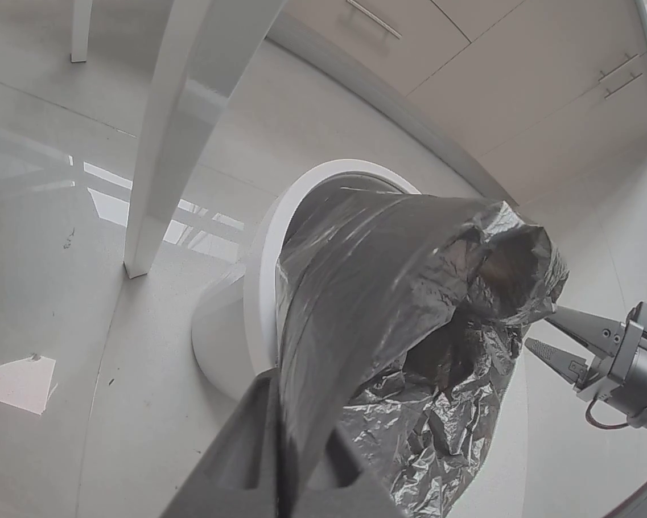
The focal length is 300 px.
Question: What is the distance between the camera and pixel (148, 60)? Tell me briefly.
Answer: Roughly 39.7 cm from the viewpoint.

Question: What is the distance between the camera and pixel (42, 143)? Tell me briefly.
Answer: Roughly 26.3 cm from the viewpoint.

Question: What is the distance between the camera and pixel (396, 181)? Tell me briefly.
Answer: Roughly 26.4 cm from the viewpoint.

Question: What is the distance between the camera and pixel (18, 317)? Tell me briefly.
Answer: Roughly 21.3 cm from the viewpoint.

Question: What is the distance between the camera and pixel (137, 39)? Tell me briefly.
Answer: Roughly 38.9 cm from the viewpoint.

